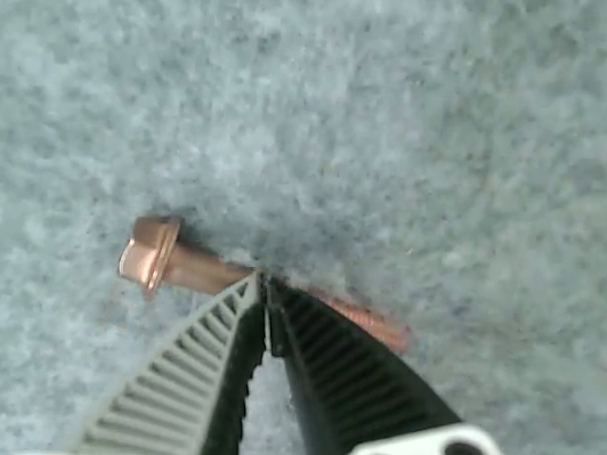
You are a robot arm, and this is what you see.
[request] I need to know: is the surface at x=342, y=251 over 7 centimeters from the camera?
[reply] yes
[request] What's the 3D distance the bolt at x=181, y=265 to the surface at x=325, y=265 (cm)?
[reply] 3.4 centimeters
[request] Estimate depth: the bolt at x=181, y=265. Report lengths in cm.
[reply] 12.1 centimeters
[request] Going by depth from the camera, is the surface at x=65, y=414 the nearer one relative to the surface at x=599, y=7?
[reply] no
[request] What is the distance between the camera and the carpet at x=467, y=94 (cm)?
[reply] 11.5 centimeters
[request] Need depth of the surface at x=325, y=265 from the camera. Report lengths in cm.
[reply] 12.5 centimeters
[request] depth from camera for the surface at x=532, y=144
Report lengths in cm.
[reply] 11.9 centimeters
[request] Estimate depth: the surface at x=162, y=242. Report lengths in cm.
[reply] 11.8 centimeters
